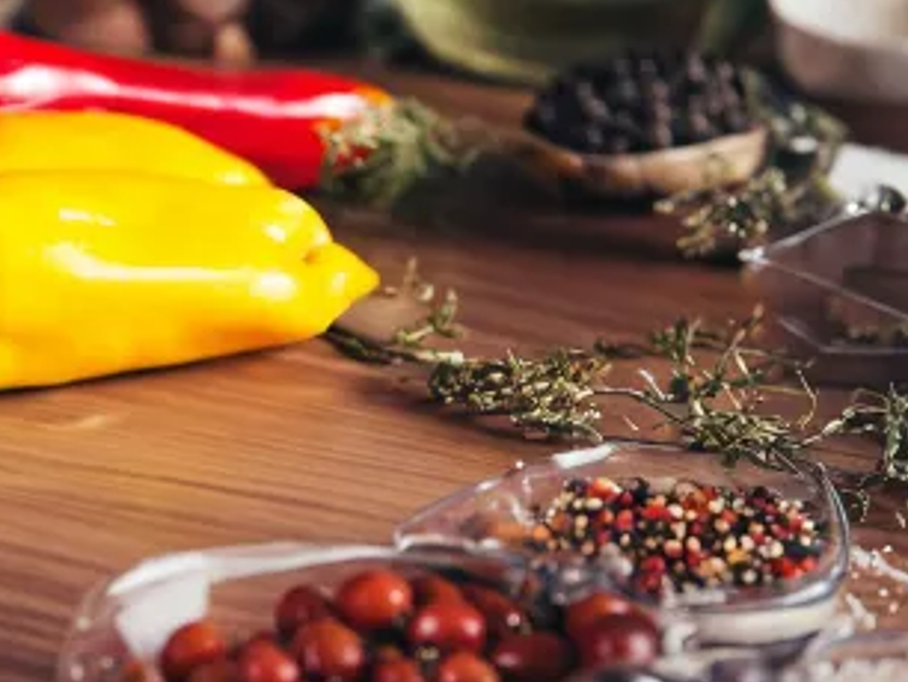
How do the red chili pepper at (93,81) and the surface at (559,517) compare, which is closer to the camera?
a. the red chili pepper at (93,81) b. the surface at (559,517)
b
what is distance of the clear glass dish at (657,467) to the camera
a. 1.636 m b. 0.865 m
b
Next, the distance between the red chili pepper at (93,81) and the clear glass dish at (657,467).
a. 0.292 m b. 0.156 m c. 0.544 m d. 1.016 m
a
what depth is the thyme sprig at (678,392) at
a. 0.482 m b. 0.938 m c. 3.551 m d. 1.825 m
b
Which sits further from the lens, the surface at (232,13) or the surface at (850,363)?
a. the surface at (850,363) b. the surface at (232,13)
b
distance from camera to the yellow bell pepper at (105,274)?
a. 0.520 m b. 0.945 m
b
